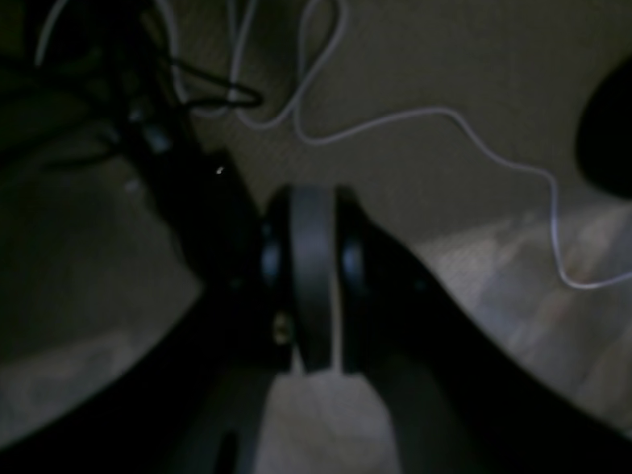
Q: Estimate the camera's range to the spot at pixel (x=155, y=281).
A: 65.0 centimeters
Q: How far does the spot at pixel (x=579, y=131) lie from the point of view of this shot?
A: 62.7 centimeters
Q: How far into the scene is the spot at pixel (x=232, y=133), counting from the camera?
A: 58.6 centimeters
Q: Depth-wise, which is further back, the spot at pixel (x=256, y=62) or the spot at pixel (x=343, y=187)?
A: the spot at pixel (x=343, y=187)
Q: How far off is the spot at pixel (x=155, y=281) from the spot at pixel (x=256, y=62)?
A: 33.7 centimeters
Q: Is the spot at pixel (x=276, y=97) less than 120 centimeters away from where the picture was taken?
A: yep
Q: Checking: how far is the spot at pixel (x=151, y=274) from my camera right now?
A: 64.5 centimeters
